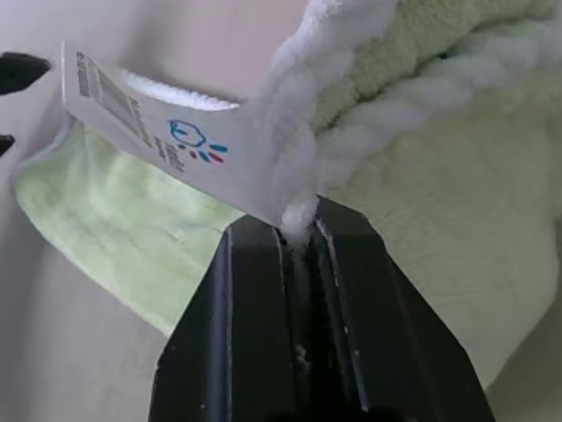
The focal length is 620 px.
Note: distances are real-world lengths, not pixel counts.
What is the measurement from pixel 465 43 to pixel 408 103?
0.054 ft

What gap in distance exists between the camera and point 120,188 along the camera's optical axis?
34.1cm

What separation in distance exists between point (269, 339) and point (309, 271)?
19 millimetres

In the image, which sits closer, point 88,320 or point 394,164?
point 394,164

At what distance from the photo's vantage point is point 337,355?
6.5 cm

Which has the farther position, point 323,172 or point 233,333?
point 323,172

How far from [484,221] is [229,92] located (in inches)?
9.51

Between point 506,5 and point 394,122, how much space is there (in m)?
0.03

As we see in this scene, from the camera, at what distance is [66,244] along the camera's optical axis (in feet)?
1.18

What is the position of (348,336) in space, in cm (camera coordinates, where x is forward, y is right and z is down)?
(6.6, 0.7, 1.3)

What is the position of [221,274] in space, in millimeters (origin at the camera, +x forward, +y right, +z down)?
(73, -7, 7)

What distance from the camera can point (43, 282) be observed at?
39.5cm

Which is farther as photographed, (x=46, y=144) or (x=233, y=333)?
(x=46, y=144)

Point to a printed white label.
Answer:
(155, 117)

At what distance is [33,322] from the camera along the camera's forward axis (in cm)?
38.4

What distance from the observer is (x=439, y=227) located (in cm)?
12.7

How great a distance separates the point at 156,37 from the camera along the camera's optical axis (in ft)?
1.40

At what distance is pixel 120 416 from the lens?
1.004ft
